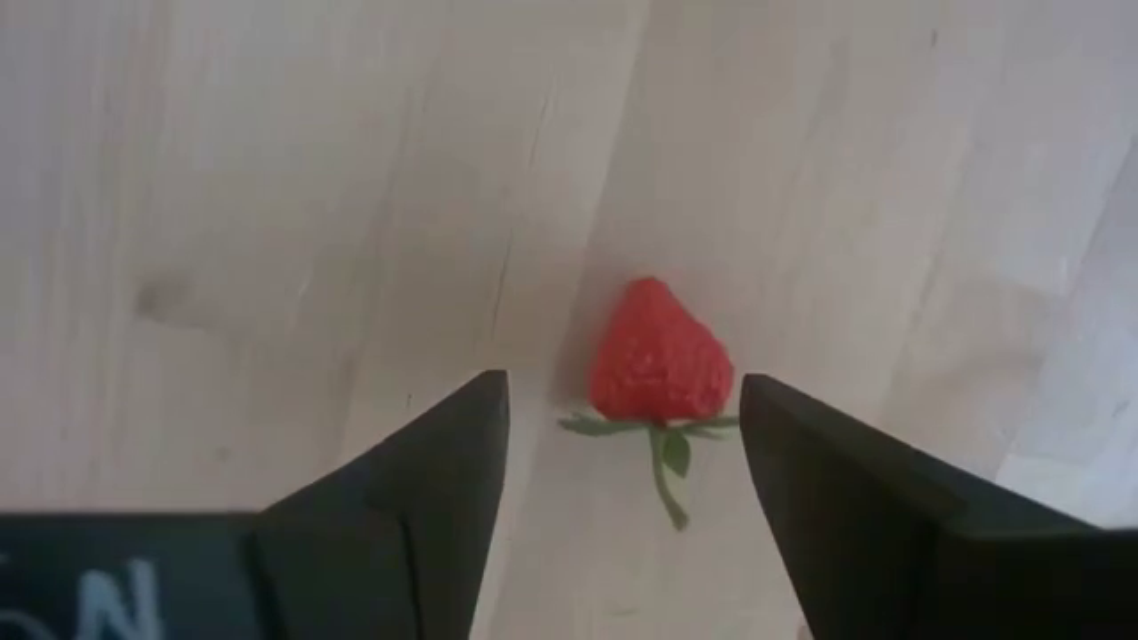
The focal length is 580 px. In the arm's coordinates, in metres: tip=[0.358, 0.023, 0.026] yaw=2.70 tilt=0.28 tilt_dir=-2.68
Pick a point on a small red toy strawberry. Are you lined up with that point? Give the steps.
Small red toy strawberry: at (660, 352)
Spot straight below the gripper: (590, 379)
Error right in the picture ≈ 0.015 m
Error up in the picture ≈ 0.008 m
Picture right, in the arm's axes = (cos(yaw), sin(yaw)) = (cos(2.70), sin(2.70)) = (-0.904, 0.427)
Picture up, in the arm's axes = (-sin(yaw), cos(yaw)) = (-0.427, -0.904)
Move = error right * picture right + error up * picture up = 0.015 * (-0.904, 0.427) + 0.008 * (-0.427, -0.904) = (-0.017, -0.001) m
Target = tip + move = (0.358, 0.023) + (-0.017, -0.001) = (0.341, 0.022) m
Length of the move = sqrt((-0.017)^2 + (-0.001)^2) = 0.017 m
Lined up (within 0.02 m)? 0.017 < 0.02, so yes
